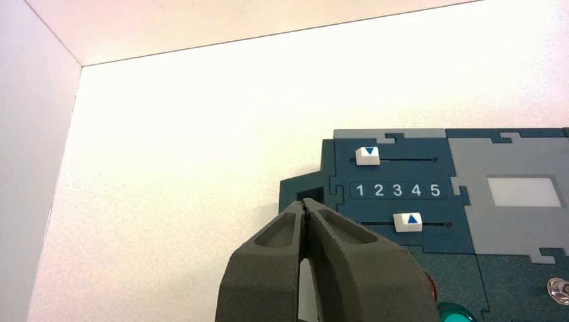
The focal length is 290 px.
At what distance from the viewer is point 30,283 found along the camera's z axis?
30.7cm

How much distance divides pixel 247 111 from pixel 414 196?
0.225m

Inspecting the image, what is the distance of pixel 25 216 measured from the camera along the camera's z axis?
0.316 metres

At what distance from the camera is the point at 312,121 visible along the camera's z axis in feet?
1.164

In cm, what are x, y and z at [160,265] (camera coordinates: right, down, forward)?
(-12.8, 10.9, 30.2)

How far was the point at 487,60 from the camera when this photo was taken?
366 mm

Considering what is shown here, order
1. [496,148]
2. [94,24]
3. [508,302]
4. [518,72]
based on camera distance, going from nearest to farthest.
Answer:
[508,302], [496,148], [518,72], [94,24]

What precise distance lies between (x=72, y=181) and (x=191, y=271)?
20.1 cm

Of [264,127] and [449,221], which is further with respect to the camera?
[264,127]

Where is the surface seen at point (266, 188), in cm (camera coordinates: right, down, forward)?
(-2.0, 3.0, 32.4)

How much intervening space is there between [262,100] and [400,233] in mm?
236

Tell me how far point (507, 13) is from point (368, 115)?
0.260m

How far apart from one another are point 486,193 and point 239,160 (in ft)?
0.803

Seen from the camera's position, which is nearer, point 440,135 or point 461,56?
point 440,135

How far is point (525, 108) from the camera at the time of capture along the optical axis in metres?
0.332

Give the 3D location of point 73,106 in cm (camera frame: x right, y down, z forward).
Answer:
(-30.2, -7.9, 41.3)

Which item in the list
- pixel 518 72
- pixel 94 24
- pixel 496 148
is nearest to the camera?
pixel 496 148

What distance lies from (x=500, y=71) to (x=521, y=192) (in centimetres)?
20.1

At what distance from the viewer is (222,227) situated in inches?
12.25

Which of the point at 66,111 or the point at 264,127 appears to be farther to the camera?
the point at 66,111

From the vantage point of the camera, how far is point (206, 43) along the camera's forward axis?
432 millimetres

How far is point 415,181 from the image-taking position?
9.46 inches

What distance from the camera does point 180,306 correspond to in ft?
0.923
